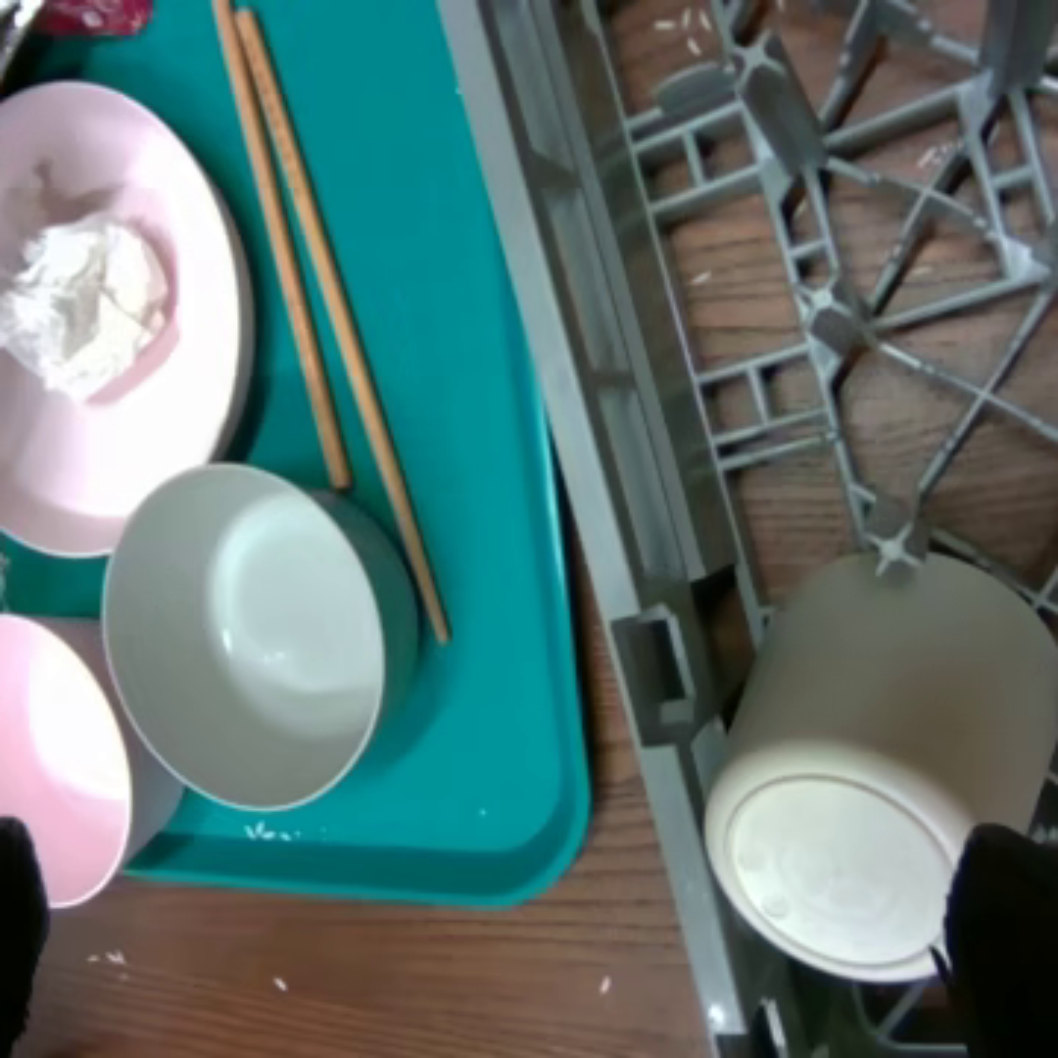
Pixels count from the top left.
- Which way, up or down in the image, would the teal tray located at (451, 821) have to slide to end up at the bowl located at (60, 459)?
- up
- Measured from the camera's view, what's the offset of the bowl located at (60, 459) from the white cup located at (894, 733) in left/right, up/down and forward/back? I need it in mm.
- left 262 mm, up 68 mm, forward 226 mm
- The teal tray located at (451, 821) stays put; if you carried the bowl located at (60, 459) there, would you move it right or left across the image?
- right
- Benchmarked against the white cup, is the teal tray located at (451, 821) farther or closer from the viewer's standpoint?
- farther
